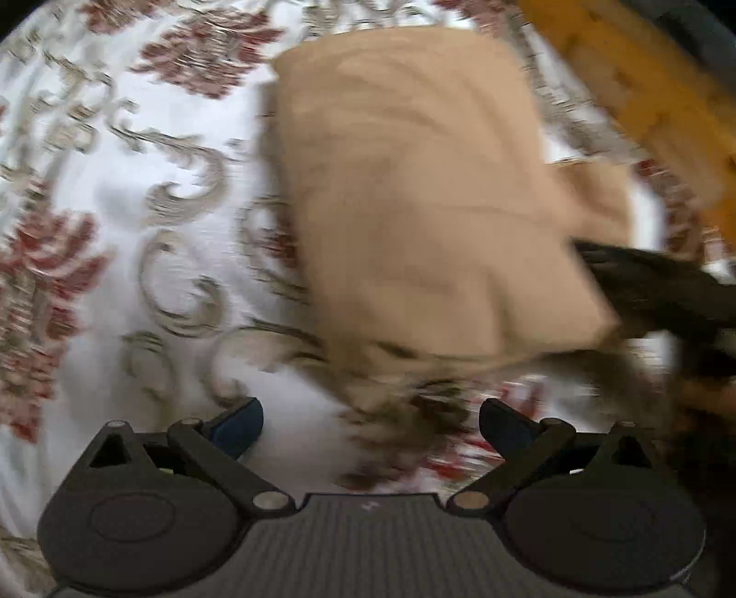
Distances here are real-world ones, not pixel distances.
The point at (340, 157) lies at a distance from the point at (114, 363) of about 14.5 centimeters.
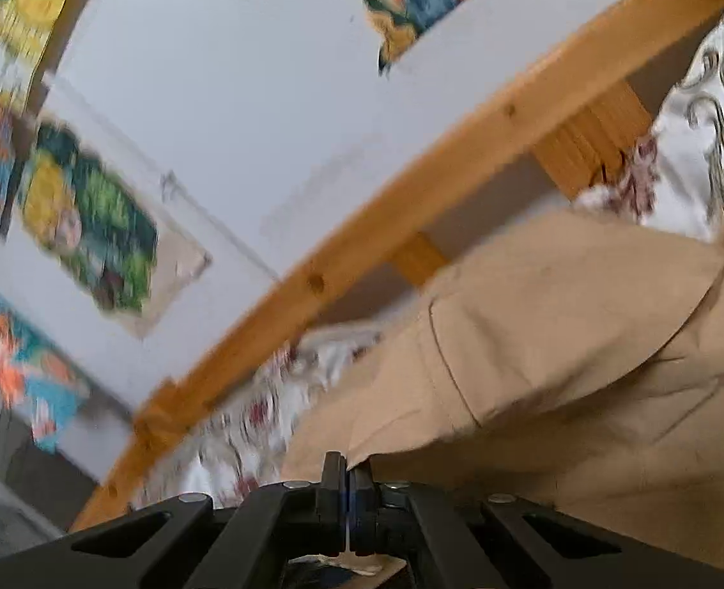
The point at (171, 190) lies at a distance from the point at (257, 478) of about 39.2 centimeters.
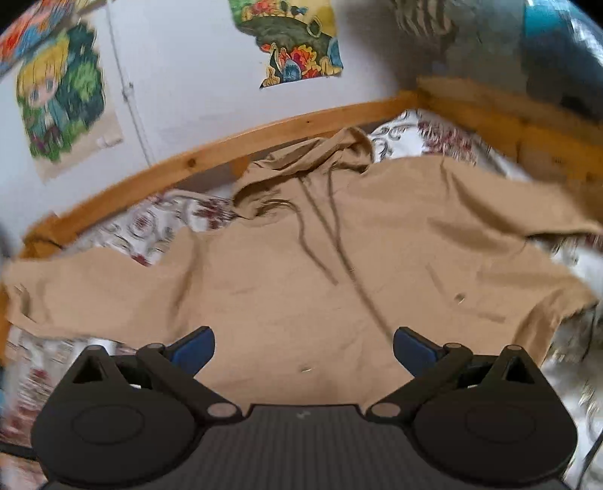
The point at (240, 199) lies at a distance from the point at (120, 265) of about 26.1 centimeters.
